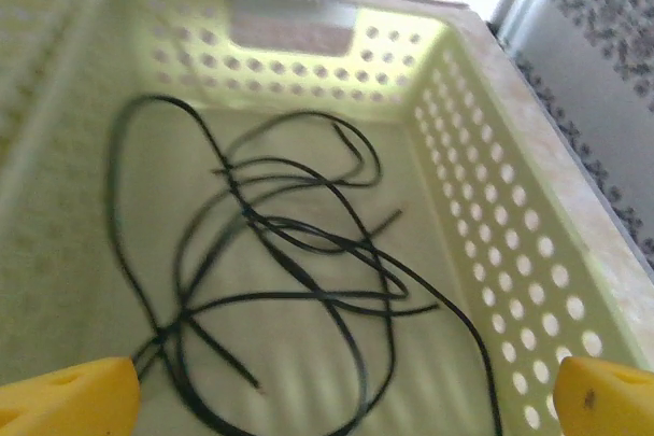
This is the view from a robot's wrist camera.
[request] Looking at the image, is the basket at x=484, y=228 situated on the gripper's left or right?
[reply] right
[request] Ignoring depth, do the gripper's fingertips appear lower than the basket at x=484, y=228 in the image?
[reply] yes
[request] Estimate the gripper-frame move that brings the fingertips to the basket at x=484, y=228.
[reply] right by 7.6 cm, then down by 3.1 cm, then forward by 13.5 cm
